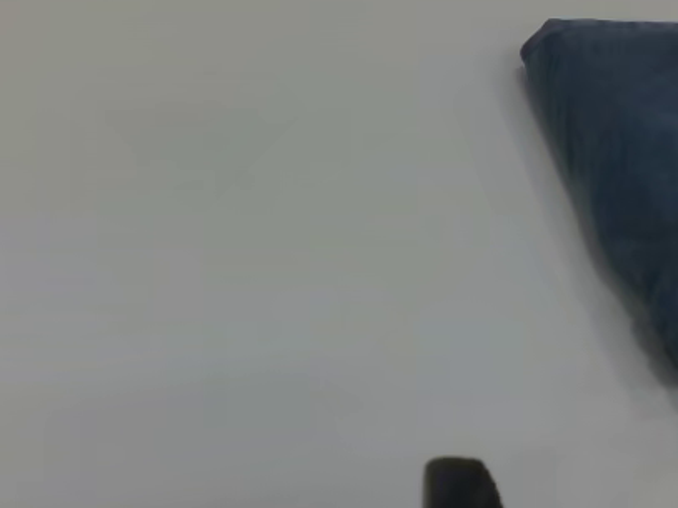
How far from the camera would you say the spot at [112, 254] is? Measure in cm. Approx. 53.6 cm.
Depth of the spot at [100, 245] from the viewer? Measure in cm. Approx. 53.9 cm.
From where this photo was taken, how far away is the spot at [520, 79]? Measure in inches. Approx. 25.8 in.
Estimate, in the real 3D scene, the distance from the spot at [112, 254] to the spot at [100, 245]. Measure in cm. Approx. 0.8 cm.
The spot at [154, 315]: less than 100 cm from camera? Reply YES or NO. YES.
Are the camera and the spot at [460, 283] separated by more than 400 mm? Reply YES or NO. YES.
